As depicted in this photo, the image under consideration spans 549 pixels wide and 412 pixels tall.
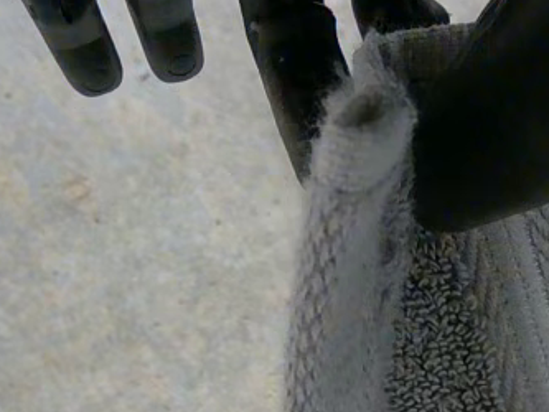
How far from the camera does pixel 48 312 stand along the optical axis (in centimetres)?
67.5

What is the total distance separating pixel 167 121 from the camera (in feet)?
2.38

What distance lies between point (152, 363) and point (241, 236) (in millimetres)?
165

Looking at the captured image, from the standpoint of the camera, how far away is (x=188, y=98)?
734mm

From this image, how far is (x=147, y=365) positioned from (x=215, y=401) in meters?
0.08

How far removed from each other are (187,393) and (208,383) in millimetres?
24

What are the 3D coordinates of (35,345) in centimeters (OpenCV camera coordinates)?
(-23.4, 13.9, 66.8)

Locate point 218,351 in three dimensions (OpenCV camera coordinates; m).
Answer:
(-0.060, 0.159, 0.708)

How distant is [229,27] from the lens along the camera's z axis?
0.75 metres

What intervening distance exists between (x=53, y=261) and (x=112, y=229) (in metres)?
0.07

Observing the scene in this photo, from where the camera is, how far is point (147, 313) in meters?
0.70

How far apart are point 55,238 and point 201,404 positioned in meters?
0.23

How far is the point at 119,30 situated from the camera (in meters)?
0.72

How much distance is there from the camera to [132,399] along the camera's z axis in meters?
0.68

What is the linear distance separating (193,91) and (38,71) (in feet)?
0.50

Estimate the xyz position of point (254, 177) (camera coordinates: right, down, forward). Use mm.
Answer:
(-20, -31, 742)

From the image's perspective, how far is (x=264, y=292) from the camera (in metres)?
0.73

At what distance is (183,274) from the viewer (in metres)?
0.71
